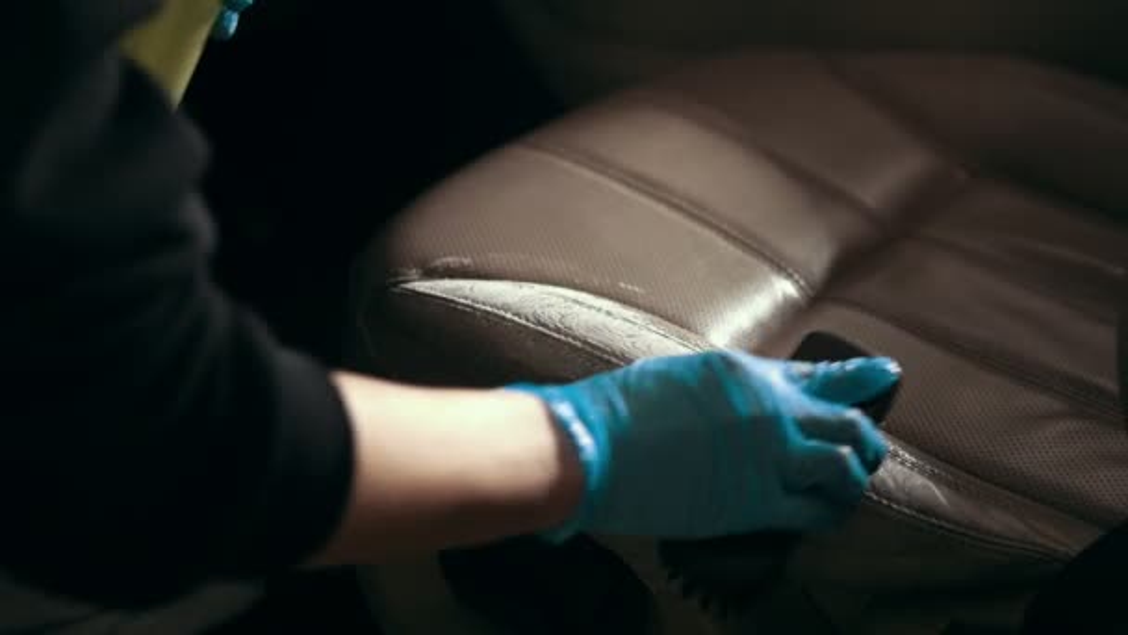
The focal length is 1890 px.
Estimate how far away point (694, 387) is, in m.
0.88
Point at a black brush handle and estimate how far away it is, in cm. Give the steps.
Pixel: (783, 543)
Edge pixels: (741, 576), (859, 348)
Apparent span = √((859 - 741)² + (576 - 348)²) = 257 px
Real span ≈ 12.4 cm
Depth = focal length · real span / apparent span = 1890 · 12.4 / 257 = 91.2 cm
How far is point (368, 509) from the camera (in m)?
0.76
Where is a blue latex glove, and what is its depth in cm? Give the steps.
Pixel: (722, 444)
Edge pixels: (581, 452), (878, 433)
Apparent span = √((878 - 581)² + (452 - 433)²) = 298 px
Real span ≈ 13.8 cm
Depth = focal length · real span / apparent span = 1890 · 13.8 / 298 = 87.5 cm
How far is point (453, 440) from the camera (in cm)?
78.6
